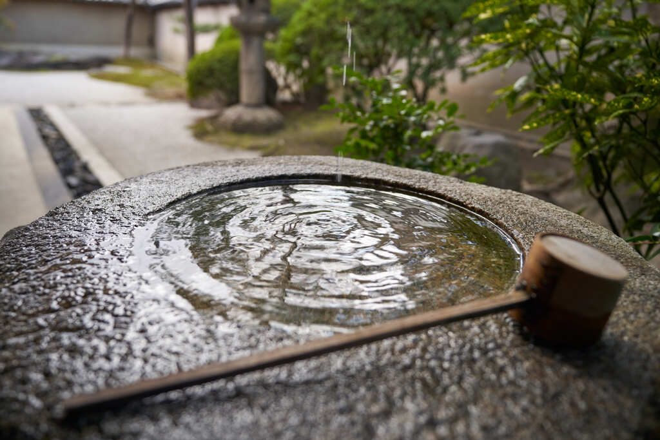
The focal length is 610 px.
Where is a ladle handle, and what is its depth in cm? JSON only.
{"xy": [294, 353], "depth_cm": 40.8}
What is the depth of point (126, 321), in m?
0.459
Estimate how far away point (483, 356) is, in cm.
43.9
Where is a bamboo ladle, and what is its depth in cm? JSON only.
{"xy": [538, 300], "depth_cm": 44.8}
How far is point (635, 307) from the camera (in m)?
0.485
